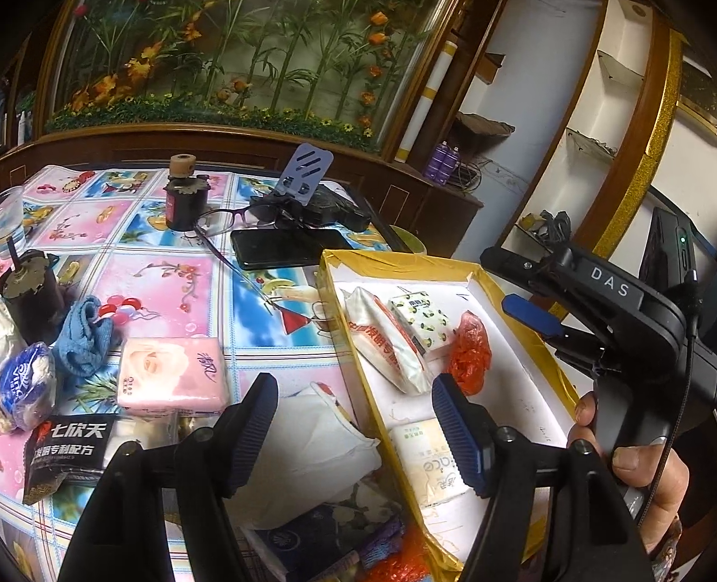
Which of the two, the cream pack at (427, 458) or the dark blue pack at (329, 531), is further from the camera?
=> cream pack
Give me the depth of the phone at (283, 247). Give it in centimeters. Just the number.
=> 34
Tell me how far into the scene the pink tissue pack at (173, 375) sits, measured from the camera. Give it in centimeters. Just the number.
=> 15
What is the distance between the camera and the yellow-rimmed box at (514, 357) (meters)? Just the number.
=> 0.31
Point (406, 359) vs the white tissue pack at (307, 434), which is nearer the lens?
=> white tissue pack at (307, 434)
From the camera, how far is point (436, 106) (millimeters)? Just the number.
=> 1287
